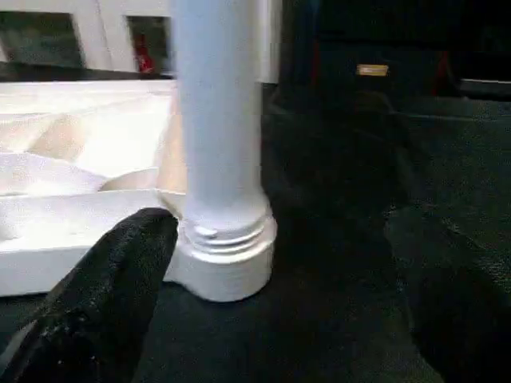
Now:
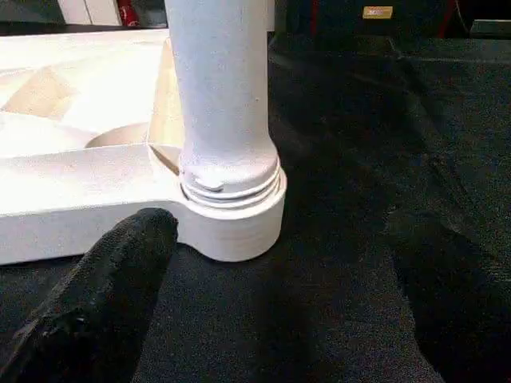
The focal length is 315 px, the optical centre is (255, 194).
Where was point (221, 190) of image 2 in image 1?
[216, 237]
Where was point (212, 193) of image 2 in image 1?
[208, 240]
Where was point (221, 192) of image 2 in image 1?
[216, 239]
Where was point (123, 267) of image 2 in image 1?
on the gripper
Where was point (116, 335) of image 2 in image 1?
on the gripper
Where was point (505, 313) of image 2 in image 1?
on the gripper
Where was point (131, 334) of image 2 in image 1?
on the gripper
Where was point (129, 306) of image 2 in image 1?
on the gripper
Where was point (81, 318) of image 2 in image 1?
on the gripper
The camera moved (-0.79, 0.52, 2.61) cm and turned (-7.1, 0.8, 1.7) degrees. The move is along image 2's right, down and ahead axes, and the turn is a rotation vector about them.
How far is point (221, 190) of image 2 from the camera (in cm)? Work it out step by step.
Same point in image 1: (216, 237)
Lens distortion: small
With the camera's turn undone = (216, 237) rotated by (7.1, -0.8, -1.7) degrees = (213, 199)
Shift in y = 199 - 190 = 9 px, too small to triangulate
Estimated depth ~ 17.5 cm
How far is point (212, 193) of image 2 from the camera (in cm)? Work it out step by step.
Same point in image 1: (208, 240)
Lens distortion: small
With the camera's turn undone = (208, 240) rotated by (7.1, -0.8, -1.7) degrees = (205, 202)
Shift in y = 202 - 193 = 9 px, too small to triangulate
Estimated depth ~ 17.6 cm
